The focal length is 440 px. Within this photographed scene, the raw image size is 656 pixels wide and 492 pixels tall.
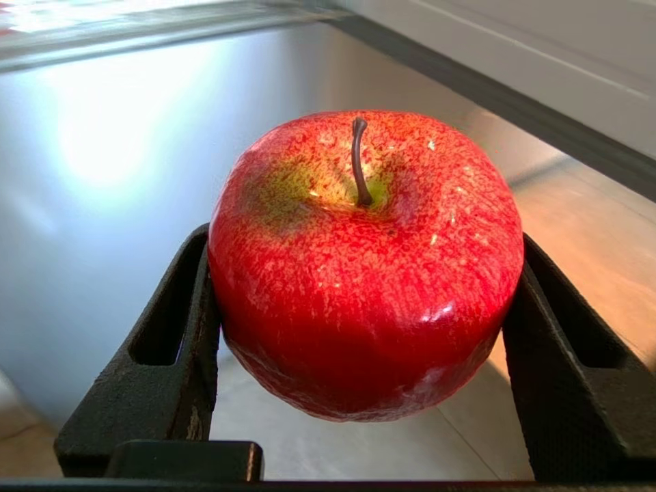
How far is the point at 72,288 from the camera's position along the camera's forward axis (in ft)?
2.260

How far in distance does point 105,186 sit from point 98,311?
0.249 meters

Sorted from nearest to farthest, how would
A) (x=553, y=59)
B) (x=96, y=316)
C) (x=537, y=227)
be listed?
(x=553, y=59) → (x=96, y=316) → (x=537, y=227)

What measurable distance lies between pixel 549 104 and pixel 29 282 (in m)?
0.704

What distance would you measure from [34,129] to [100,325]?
0.379m

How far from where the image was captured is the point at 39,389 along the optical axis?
785 mm

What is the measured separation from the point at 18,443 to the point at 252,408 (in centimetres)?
50.2

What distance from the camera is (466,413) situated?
1022mm

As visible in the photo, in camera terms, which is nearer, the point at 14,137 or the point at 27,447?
the point at 14,137

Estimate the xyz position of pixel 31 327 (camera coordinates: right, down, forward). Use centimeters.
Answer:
(-47.4, 13.0, 68.9)

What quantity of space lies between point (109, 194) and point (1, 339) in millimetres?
297

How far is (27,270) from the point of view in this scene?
2.048 feet

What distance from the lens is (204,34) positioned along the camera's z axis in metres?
0.572

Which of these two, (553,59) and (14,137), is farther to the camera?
(14,137)

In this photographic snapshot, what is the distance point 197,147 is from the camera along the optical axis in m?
0.667

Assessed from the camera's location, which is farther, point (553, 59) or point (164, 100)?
point (164, 100)

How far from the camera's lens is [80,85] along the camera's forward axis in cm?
52.2

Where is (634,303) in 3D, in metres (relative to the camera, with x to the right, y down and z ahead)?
(0.895, 0.169, 1.286)

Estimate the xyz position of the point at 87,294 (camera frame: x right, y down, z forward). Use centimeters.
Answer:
(-39.4, 8.0, 71.2)

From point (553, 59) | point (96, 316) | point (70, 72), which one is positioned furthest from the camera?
point (96, 316)

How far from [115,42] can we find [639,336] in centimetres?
139.3

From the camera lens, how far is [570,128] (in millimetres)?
365

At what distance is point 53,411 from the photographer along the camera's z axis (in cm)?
84.5
